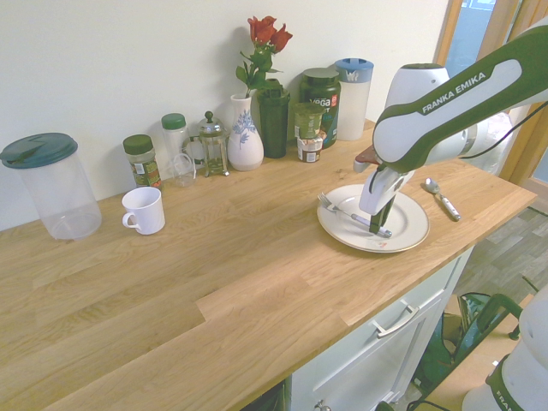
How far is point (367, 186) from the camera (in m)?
0.604
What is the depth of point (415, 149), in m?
0.453
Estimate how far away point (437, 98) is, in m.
0.416
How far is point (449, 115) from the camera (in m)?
0.408
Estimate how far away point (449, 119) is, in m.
0.409
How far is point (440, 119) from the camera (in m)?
0.418
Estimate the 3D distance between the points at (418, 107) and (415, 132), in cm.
3.2
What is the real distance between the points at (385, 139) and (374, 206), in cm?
16.1
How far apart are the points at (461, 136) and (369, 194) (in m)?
0.179
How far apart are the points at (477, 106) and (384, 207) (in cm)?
32.7
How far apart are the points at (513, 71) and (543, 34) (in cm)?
3.7
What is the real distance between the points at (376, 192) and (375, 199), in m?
0.015
